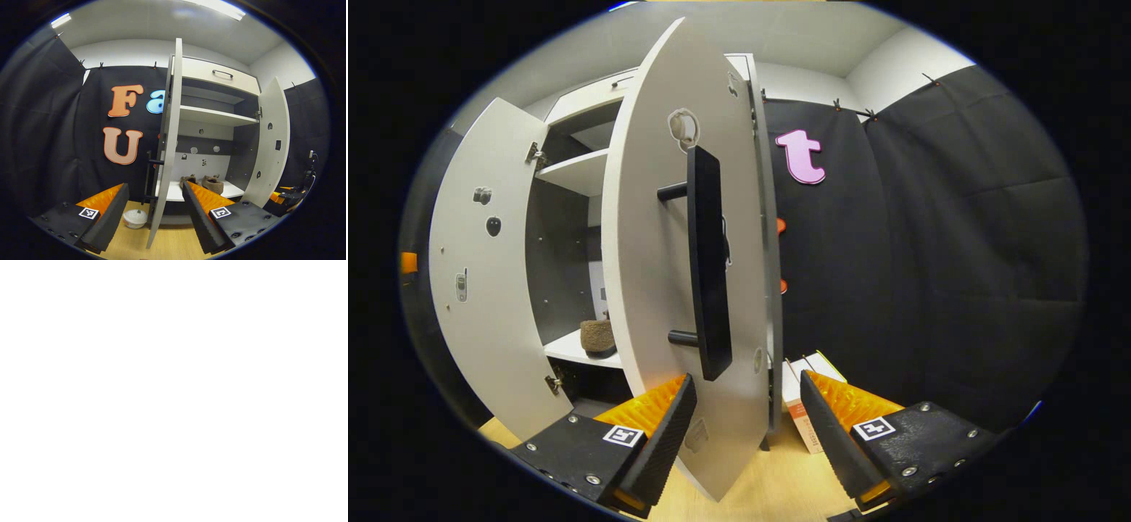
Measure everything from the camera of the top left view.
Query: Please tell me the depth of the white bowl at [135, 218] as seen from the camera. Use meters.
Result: 0.479 m
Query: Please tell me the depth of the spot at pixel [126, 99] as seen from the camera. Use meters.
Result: 0.880 m
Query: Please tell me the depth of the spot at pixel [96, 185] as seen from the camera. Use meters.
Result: 0.759 m
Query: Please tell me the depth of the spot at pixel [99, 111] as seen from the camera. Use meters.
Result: 0.833 m
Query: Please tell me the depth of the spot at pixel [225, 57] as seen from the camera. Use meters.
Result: 1.223 m
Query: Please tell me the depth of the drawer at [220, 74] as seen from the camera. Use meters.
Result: 0.536 m
